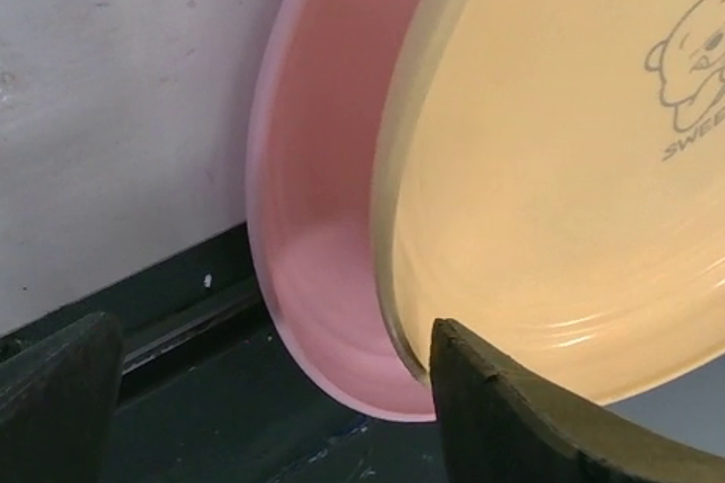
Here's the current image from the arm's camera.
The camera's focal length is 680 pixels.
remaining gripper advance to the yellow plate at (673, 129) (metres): 0.050
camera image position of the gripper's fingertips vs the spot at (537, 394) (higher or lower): higher
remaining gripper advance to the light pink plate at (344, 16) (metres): 0.070
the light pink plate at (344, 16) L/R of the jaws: right
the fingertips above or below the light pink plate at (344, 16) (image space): below
